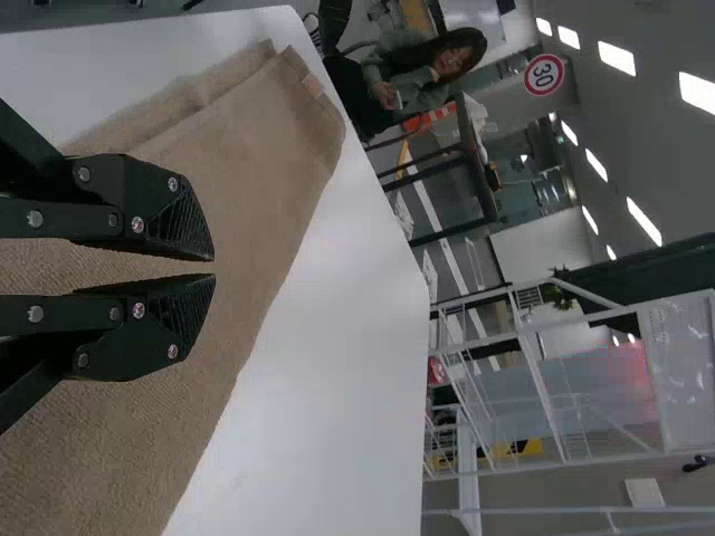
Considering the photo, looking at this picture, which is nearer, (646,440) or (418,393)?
(418,393)

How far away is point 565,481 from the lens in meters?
2.023

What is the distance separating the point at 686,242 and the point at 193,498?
7.316 ft

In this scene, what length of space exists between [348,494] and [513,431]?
2.157 metres

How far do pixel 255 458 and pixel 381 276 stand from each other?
405mm

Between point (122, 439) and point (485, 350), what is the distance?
2.214 metres

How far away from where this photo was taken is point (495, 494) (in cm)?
213.0

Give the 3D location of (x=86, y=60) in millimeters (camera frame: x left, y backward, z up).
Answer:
(183, -289, 136)

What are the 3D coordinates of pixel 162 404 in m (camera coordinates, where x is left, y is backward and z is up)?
(0.116, -0.253, -0.081)

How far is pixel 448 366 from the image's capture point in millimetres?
1664

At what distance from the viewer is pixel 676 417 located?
1483 millimetres

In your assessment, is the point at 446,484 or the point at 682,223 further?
the point at 682,223

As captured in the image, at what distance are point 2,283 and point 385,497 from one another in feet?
1.386

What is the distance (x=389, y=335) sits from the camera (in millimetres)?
642

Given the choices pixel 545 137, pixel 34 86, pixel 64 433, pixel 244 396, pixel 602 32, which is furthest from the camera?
pixel 545 137

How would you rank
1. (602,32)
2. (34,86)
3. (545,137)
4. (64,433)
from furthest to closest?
(545,137) → (602,32) → (34,86) → (64,433)

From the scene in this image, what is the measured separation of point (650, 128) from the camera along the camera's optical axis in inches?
169.09

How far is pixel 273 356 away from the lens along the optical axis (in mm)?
376

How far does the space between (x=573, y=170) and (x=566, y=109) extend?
2.518 feet

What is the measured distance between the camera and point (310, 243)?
0.502 meters

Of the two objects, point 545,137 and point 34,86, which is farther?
point 545,137

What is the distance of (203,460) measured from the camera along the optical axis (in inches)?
10.89

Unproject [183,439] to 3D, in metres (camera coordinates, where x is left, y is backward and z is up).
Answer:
(0.106, -0.260, -0.104)
